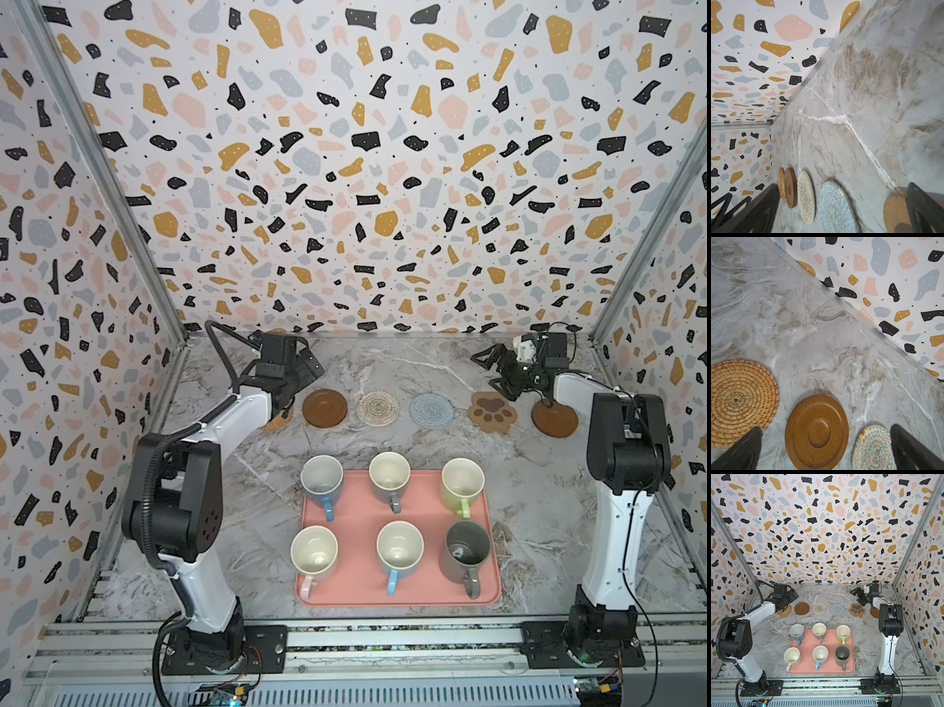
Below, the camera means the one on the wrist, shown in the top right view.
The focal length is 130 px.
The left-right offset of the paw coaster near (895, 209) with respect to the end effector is 52 mm right.
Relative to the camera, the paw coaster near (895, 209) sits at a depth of 126 mm.
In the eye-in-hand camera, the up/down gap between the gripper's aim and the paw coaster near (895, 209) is 45 mm down.
